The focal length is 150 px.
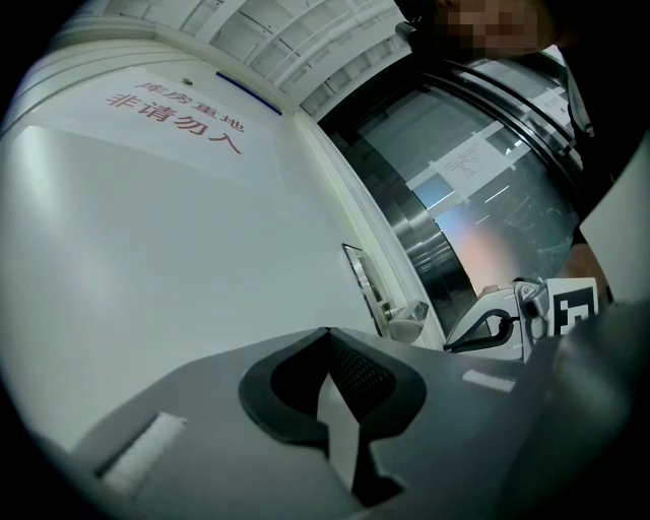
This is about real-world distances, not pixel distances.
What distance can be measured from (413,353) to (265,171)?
0.774 ft

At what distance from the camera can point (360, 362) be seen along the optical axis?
0.072 meters

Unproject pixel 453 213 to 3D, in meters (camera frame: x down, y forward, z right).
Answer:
(-0.193, 0.549, 0.555)

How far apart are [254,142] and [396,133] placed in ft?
3.208

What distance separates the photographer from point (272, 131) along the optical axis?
11.24 inches

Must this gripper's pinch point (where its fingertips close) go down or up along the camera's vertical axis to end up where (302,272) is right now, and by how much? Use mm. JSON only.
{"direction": "up", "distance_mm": 39}

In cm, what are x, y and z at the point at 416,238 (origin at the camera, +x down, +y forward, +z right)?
(-8.5, 61.6, 39.4)

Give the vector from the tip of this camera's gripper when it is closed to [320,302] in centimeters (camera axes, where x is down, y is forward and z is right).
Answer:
(-1.2, 2.8, -1.5)

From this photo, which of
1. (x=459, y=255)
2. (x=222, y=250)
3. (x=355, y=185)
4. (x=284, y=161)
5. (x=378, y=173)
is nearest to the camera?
(x=222, y=250)

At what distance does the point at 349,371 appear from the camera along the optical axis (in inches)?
3.13

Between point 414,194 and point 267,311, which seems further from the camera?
point 414,194

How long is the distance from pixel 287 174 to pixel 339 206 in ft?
0.478

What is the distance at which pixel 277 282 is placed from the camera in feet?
0.372

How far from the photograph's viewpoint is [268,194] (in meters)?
0.160

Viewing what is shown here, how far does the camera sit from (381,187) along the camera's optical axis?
0.642m

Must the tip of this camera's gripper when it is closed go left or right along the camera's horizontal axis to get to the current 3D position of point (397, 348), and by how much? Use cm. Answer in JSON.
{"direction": "right", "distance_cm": 2.9}

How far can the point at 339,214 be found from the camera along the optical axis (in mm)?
307

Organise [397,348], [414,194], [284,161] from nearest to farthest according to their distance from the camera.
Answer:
[397,348]
[284,161]
[414,194]

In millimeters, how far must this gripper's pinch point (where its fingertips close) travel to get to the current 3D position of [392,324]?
104

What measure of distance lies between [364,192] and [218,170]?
387 millimetres

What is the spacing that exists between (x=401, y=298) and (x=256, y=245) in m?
0.255

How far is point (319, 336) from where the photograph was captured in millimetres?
95

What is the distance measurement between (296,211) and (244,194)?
69mm

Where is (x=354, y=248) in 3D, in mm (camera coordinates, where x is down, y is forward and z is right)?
(-16, 268, 49)

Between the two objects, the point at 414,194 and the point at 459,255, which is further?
the point at 414,194

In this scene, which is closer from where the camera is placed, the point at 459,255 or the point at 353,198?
the point at 353,198

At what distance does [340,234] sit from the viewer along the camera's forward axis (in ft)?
0.844
